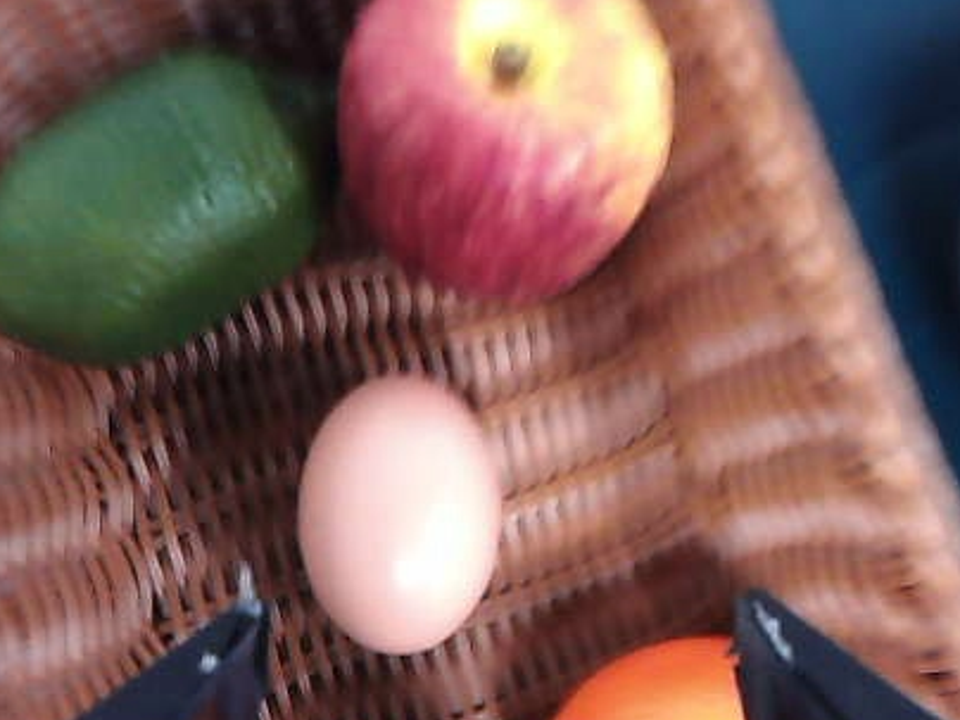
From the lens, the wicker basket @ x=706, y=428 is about 10 inches away.
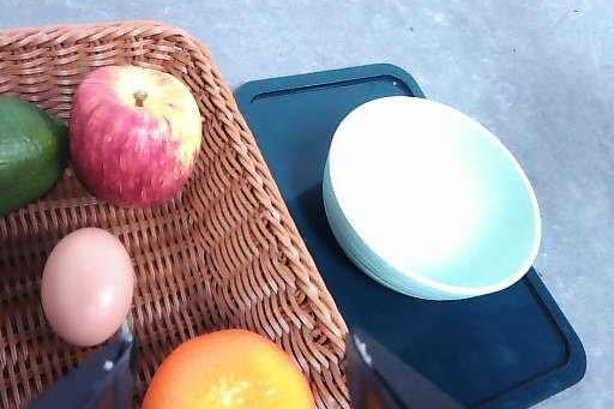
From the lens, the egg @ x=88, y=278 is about 10 inches away.
